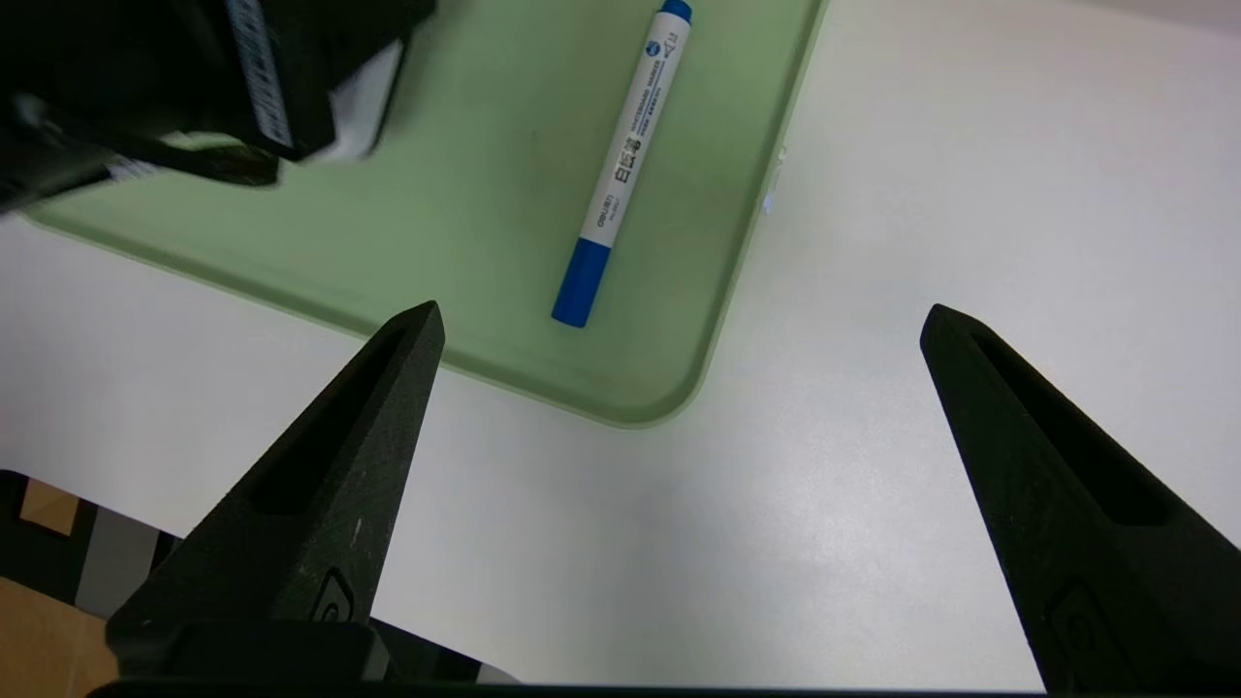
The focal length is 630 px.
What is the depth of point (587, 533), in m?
0.303
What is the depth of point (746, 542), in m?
0.291
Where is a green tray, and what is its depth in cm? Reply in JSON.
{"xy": [441, 221], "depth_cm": 30.0}
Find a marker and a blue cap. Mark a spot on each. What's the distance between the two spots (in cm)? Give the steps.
Marker: at (656, 83), depth ~ 26.6 cm
Blue cap: at (584, 274), depth ~ 27.8 cm
Gap across the image ~ 8.6 cm
Depth gap = 27.8 - 26.6 = 1.2 cm
Straight-line distance = sqrt(gap across the image**2 + depth gap**2) = sqrt(8.6**2 + 1.2**2) = 8.7 cm
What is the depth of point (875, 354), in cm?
27.6
